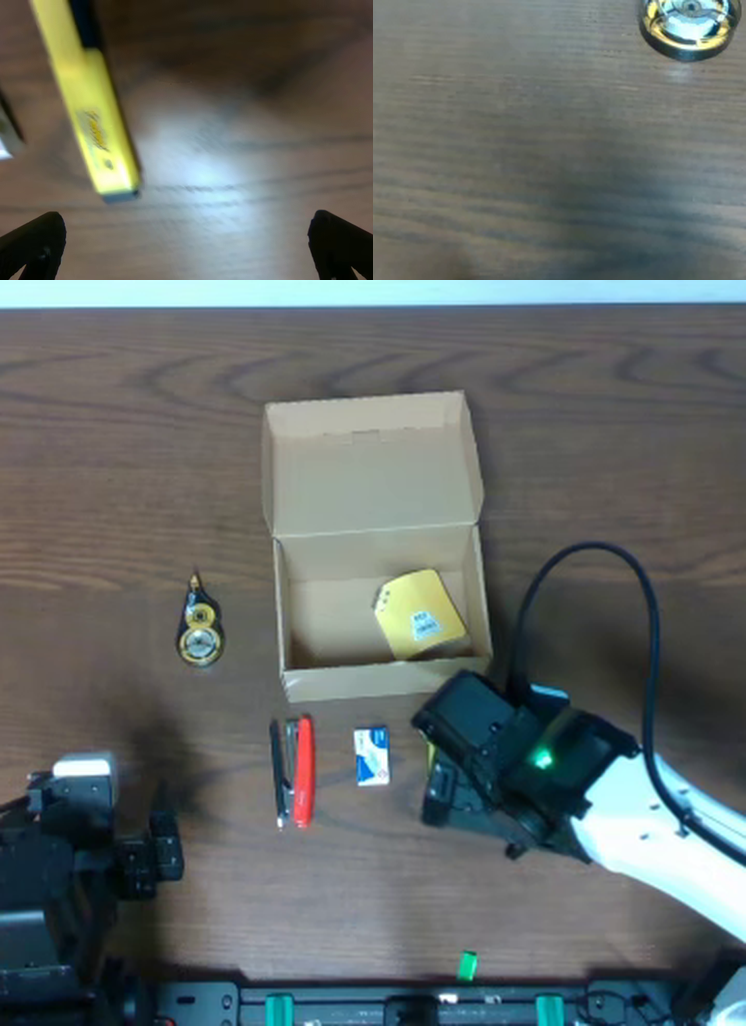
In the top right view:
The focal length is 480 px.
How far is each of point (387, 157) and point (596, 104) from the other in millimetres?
95

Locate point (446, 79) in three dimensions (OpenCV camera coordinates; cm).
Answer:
(-5.4, -2.9, 22.8)

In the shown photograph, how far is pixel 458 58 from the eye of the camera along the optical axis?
0.234 m

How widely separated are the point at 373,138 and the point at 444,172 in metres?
0.038

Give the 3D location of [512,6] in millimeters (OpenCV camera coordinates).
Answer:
(-24, -69, 251)

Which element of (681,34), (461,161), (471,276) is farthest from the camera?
(681,34)

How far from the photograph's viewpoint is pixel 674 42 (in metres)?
0.228

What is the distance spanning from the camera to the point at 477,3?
0.829ft

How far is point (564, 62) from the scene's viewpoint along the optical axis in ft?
0.760

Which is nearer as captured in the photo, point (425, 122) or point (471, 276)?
point (471, 276)

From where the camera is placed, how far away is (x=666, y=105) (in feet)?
0.717

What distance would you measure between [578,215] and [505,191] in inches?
1.24

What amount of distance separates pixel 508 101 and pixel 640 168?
67mm

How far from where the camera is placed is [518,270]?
0.182 metres

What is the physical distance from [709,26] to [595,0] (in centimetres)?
6.1

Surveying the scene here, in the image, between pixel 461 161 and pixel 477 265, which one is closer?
pixel 477 265

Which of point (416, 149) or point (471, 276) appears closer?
point (471, 276)

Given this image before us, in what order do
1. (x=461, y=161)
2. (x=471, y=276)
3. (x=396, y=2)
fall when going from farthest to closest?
(x=396, y=2)
(x=461, y=161)
(x=471, y=276)

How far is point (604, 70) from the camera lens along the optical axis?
229 mm

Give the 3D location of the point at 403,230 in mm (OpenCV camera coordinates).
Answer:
(-62, 36, 190)

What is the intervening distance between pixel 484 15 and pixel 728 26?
12.1 centimetres

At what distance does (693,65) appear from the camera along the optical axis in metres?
0.230

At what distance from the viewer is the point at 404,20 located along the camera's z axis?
24.7 centimetres
